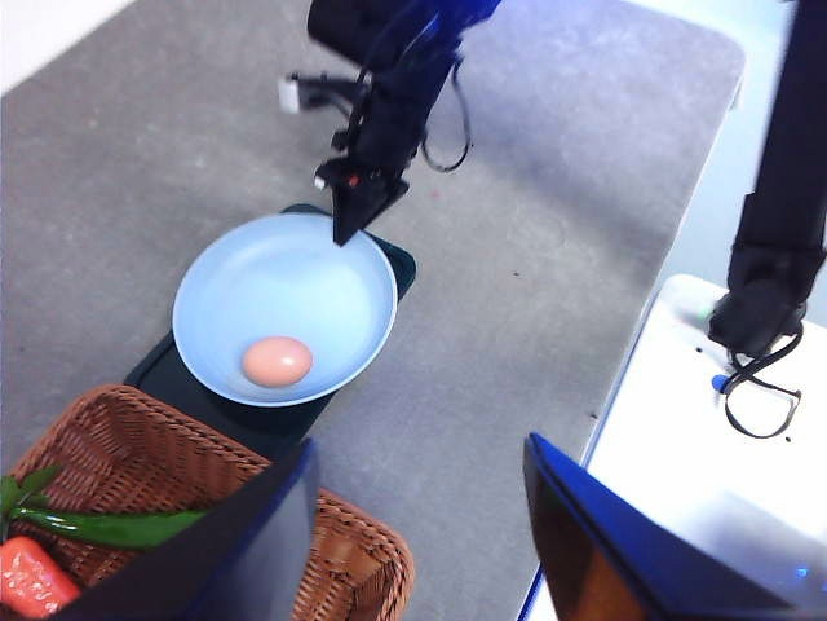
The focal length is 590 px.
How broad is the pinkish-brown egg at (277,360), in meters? 0.059
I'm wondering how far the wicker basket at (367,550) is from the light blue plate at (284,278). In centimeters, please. 28.5
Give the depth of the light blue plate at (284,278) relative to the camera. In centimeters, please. 59.2
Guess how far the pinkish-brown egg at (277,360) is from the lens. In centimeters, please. 50.3
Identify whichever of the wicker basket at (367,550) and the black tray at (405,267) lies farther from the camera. black tray
